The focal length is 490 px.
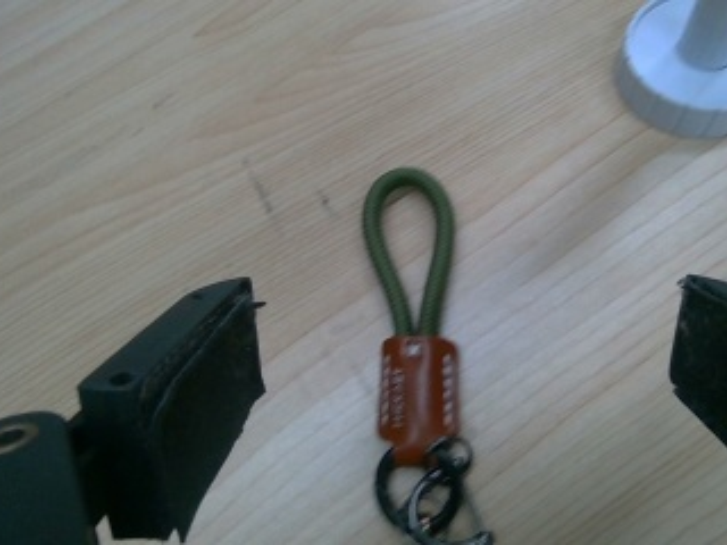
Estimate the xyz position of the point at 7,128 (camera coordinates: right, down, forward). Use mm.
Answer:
(-166, -68, 248)

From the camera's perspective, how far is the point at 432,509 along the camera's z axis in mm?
146

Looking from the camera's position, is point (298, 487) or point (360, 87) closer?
point (298, 487)

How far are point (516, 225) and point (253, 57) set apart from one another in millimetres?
144

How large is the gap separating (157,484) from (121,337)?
5.61 inches

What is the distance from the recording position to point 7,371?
201mm

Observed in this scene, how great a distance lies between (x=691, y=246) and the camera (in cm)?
15.8

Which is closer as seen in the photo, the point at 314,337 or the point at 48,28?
the point at 314,337

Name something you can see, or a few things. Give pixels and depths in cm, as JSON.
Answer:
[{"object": "keychain", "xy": [419, 341], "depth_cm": 15.9}]

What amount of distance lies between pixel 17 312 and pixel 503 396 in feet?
0.630

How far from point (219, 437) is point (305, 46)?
19.2 centimetres

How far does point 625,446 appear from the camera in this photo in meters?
0.143

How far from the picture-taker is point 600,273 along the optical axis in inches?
6.37

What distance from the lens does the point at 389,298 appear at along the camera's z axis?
171mm

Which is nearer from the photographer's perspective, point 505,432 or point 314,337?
point 505,432

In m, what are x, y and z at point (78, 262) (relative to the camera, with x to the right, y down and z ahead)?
(-0.115, -0.004, 0.211)

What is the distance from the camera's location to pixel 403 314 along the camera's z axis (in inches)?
6.59

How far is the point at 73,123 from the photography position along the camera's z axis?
240 mm
